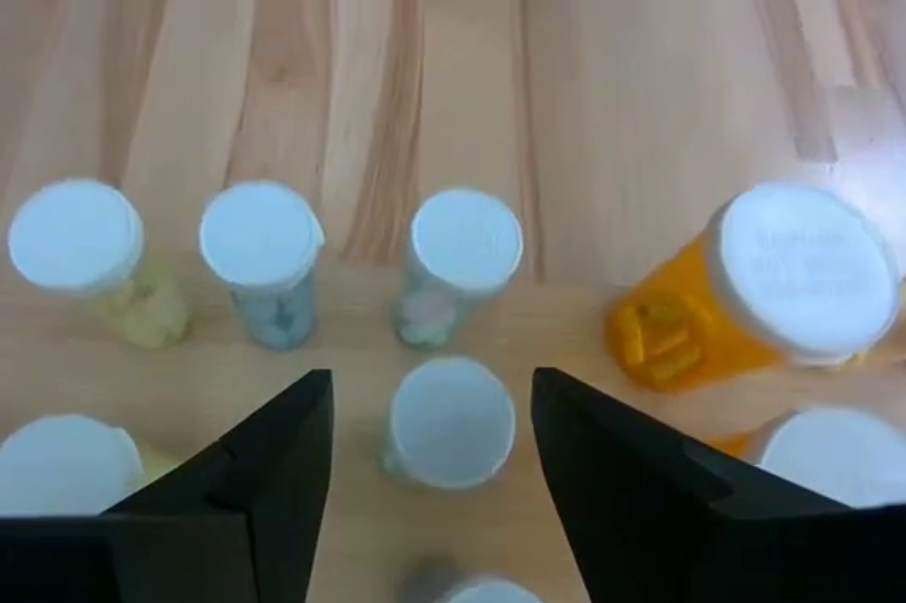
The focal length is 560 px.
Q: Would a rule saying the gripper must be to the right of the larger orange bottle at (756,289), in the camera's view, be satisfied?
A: No
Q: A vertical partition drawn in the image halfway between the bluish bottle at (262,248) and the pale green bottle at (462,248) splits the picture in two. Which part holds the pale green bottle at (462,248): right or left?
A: Right
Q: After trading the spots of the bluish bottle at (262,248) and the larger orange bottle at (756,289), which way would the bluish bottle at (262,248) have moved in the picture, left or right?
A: Right
